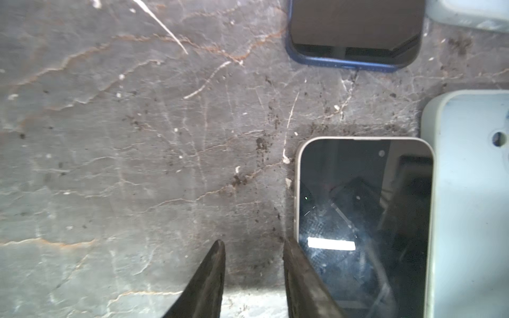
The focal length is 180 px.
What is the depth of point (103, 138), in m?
0.102
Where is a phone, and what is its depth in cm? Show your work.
Position in the image: (363, 180)
Edges: (294, 226), (428, 228)
Size in the image = sqrt((428 - 294)^2 + (228 - 226)^2) = 134 px
True size: about 7.1 cm
Depth = focal length * true size / size in the image = 180 * 7.1 / 134 = 9.5 cm
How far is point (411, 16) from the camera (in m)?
0.101
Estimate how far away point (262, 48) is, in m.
0.101
